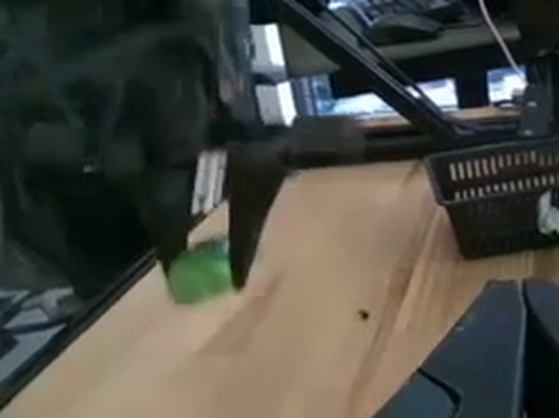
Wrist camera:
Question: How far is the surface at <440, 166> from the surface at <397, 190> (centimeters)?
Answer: 10.6

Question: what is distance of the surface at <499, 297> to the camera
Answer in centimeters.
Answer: 9.3

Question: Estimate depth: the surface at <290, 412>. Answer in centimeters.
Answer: 42.5

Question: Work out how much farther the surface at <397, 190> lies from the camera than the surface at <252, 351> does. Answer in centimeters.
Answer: 22.0

